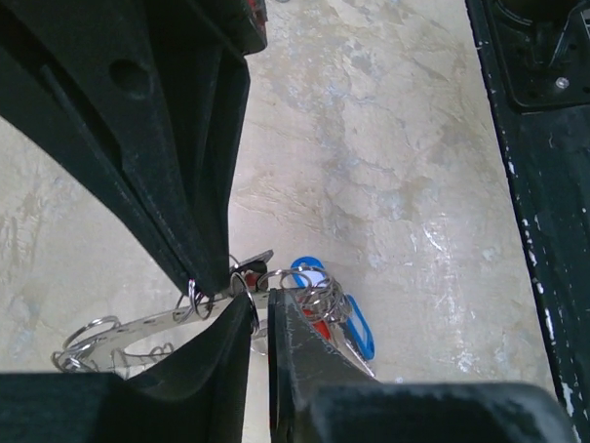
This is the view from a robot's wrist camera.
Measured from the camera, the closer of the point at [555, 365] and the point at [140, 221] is the point at [140, 221].
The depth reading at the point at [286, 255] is 12 in.
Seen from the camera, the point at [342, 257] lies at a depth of 12 in.
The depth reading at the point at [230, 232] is 12 in.
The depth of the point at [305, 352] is 4 in.
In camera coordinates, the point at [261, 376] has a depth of 11 in.
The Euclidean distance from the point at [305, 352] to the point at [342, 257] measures 8 in.
